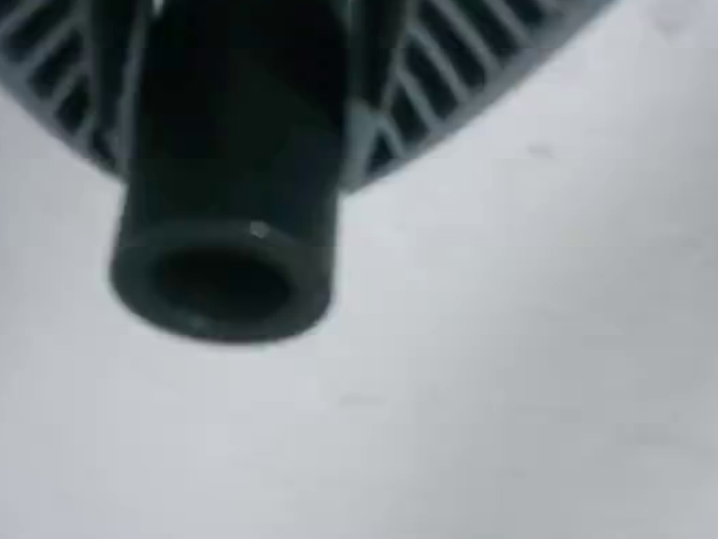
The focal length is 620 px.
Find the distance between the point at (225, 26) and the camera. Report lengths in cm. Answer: About 8.2 centimeters
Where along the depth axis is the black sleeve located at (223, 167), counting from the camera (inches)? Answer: About 2.9 inches
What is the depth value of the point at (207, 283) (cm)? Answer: About 8.6 centimeters
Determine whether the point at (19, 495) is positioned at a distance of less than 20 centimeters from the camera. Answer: No
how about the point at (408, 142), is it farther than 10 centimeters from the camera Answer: No
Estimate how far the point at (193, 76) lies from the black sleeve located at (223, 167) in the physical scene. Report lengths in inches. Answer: About 0.6 inches
